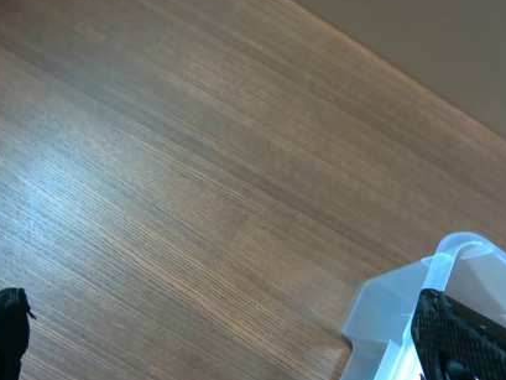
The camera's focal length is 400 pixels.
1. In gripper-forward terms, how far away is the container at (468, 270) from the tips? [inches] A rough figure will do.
7 inches
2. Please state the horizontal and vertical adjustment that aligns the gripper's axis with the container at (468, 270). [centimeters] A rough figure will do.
right 19 centimeters / down 13 centimeters
